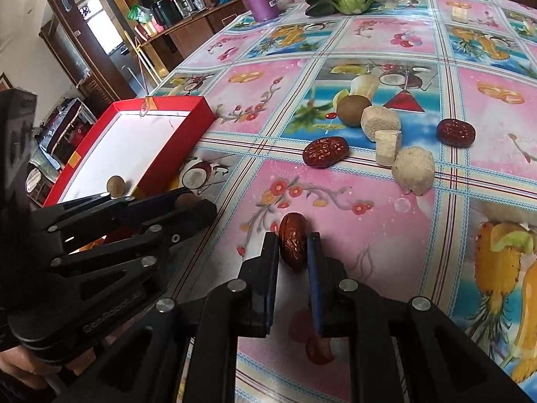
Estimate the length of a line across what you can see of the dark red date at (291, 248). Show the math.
Real size ≈ 3.0 cm
Edges: (290, 268), (295, 212)
Apparent size = √((295 − 290)² + (268 − 212)²) = 56 px
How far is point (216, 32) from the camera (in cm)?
125.1
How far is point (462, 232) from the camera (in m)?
0.104
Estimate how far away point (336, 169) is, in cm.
15.5
